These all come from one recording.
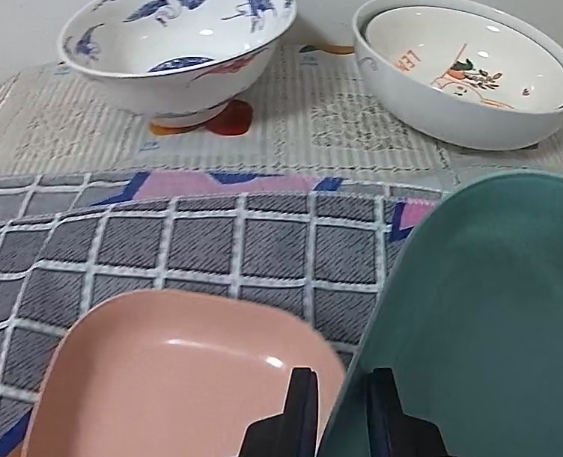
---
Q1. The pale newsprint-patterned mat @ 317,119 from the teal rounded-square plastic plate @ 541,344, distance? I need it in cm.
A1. 26.2

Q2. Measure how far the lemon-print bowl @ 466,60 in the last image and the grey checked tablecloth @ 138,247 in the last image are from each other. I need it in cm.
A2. 33.6

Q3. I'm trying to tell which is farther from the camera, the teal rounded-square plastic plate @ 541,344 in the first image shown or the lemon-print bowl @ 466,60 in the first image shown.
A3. lemon-print bowl

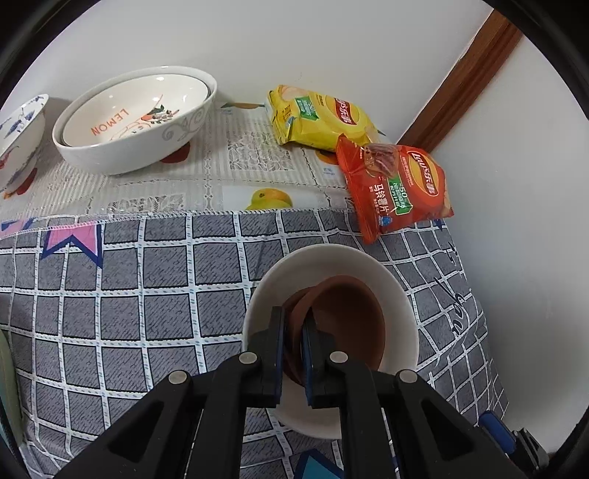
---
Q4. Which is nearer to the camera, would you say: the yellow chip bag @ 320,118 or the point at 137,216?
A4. point at 137,216

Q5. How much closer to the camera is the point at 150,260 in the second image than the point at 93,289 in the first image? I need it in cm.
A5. 9.0

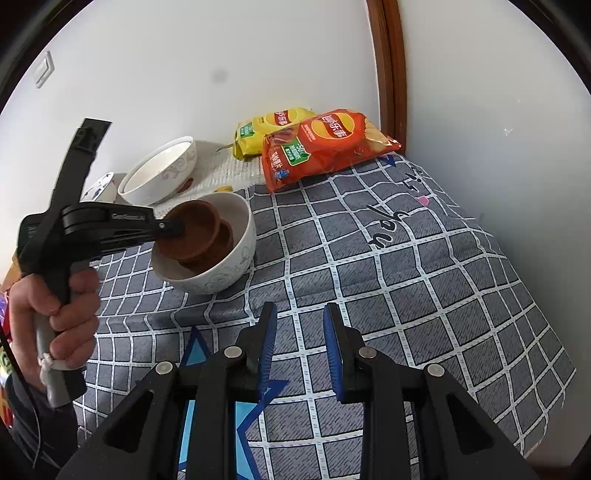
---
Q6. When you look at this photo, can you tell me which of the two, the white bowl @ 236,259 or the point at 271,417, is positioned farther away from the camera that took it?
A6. white bowl @ 236,259

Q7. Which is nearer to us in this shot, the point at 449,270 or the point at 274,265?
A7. point at 449,270

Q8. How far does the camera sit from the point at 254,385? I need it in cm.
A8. 6.5

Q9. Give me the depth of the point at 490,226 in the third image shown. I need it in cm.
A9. 28.4

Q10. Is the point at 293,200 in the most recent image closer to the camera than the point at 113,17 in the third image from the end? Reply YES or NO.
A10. YES

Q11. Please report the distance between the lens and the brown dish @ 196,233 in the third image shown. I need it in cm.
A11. 21.5

